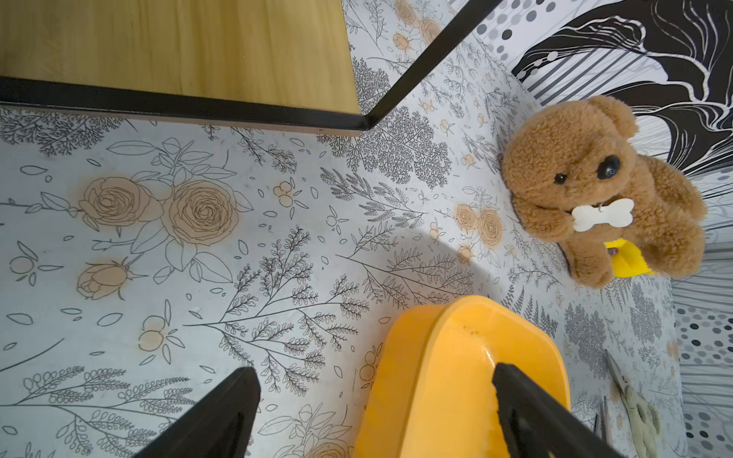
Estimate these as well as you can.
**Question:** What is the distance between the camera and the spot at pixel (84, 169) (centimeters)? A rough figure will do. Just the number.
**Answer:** 14

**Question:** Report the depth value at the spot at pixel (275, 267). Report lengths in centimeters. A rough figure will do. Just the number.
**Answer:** 18

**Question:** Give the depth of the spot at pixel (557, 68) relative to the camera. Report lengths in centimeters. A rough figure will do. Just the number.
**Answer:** 38

